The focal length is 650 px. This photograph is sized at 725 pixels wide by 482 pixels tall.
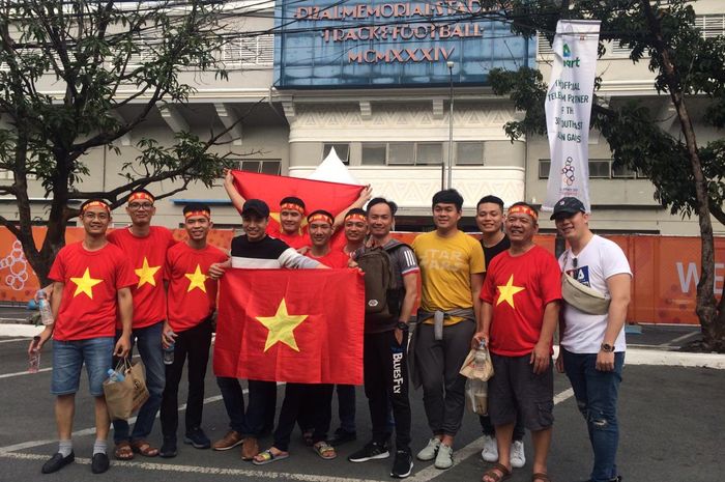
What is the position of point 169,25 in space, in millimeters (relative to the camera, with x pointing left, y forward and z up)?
(2953, 9969, 3293)

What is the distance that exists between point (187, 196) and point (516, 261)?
23018 millimetres

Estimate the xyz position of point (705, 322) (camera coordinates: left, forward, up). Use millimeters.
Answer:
(-5425, 10305, -1293)

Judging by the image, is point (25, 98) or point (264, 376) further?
point (25, 98)

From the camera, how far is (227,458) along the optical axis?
506 cm

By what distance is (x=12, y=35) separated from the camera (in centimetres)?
2047

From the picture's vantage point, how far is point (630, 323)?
13.7 metres

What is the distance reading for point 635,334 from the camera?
1315cm

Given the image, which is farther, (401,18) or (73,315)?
(401,18)

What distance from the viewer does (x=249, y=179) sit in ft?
24.4

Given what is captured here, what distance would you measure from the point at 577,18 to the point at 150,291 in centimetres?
913

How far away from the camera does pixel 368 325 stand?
491cm

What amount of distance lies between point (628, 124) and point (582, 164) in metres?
1.75

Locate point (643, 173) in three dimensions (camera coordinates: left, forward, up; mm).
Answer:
(-4790, 11109, 1147)

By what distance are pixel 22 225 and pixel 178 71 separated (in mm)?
3658

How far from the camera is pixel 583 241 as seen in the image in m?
4.45

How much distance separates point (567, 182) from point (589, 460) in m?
5.29

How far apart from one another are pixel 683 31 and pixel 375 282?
8549 mm

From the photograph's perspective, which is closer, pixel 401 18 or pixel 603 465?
pixel 603 465

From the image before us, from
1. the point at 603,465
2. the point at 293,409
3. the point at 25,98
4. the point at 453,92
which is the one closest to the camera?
the point at 603,465

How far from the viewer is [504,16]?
445 inches

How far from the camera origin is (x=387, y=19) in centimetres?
2350

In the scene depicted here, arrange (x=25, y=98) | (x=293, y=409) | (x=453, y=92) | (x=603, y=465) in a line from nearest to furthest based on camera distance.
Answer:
1. (x=603, y=465)
2. (x=293, y=409)
3. (x=25, y=98)
4. (x=453, y=92)
